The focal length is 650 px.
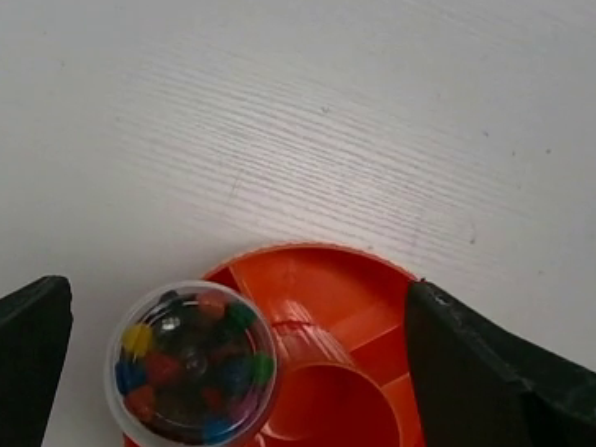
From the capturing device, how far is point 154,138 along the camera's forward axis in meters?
0.347

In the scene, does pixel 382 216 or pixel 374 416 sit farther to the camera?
pixel 382 216

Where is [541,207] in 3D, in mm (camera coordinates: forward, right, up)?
(372, 137, 9)

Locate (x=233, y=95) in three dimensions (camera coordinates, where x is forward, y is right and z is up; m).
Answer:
(0.352, -0.036, 0.070)

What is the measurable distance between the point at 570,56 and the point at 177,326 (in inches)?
12.03

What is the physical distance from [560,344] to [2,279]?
313mm

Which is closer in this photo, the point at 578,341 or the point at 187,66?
the point at 187,66

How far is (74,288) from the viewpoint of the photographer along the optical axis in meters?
0.341

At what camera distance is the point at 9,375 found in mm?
112

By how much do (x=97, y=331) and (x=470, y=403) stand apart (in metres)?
0.276

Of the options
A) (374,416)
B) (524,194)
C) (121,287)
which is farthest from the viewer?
(524,194)

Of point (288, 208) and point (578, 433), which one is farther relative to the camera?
point (288, 208)

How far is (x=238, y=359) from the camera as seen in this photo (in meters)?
0.167

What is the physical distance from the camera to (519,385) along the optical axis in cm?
8.7

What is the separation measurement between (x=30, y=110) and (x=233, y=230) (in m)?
0.128

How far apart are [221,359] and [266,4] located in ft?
0.805

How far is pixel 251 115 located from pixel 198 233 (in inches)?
2.79

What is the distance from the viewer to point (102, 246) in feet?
1.126

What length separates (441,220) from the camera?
1.198 feet

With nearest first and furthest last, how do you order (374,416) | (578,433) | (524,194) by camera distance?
(578,433) < (374,416) < (524,194)

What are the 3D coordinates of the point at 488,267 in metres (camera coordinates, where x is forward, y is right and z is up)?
(0.368, 0.107, -0.025)

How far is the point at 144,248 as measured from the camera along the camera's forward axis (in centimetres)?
34.6

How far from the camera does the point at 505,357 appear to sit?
3.84 inches
